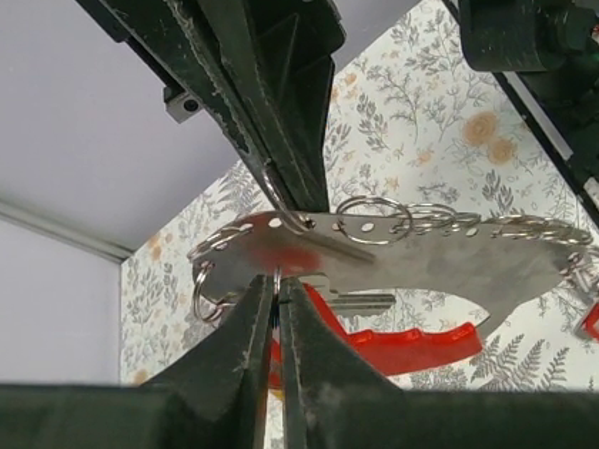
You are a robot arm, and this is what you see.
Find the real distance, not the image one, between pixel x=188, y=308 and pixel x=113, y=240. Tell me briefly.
Estimated: 0.302 m.
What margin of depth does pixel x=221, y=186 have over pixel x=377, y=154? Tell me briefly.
That's about 0.212 m.
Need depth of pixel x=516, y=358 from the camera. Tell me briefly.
Depth: 0.471 m.
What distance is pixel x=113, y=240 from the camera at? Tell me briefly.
I'd say 1.041 m.
